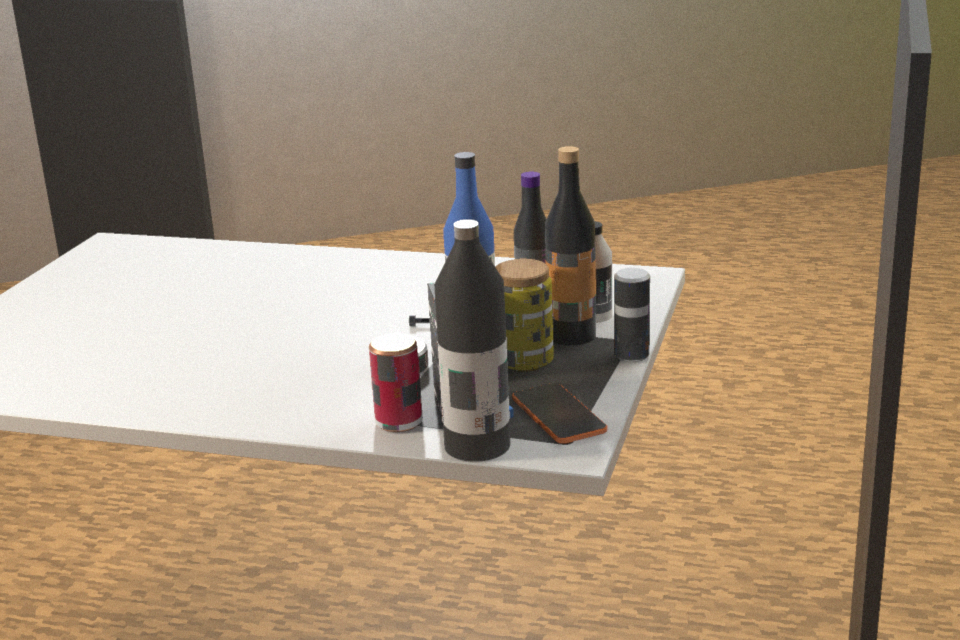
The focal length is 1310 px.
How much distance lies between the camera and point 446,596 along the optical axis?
2.722 meters

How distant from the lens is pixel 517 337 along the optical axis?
1916mm

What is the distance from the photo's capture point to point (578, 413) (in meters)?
1.797

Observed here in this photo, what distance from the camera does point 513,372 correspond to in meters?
1.943

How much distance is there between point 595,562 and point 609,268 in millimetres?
952

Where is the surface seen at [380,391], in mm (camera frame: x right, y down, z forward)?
(-134, 96, 1765)

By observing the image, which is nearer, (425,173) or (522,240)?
(522,240)

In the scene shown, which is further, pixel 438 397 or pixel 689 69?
pixel 689 69

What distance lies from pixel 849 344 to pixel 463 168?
2143 mm

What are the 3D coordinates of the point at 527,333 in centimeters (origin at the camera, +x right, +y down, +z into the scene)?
(6.9, 2.0, 191.3)

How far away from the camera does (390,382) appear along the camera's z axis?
69.03 inches

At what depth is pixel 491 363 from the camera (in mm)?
1656

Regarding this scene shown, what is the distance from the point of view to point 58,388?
1.963m

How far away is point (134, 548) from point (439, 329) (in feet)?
5.104

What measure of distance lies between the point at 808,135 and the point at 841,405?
6.561 feet

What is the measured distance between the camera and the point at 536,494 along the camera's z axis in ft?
10.096

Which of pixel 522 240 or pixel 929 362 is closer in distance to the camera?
pixel 522 240

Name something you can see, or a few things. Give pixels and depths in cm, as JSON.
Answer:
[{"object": "can", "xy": [395, 382], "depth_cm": 175.3}, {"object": "jar", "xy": [527, 314], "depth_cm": 190.1}]
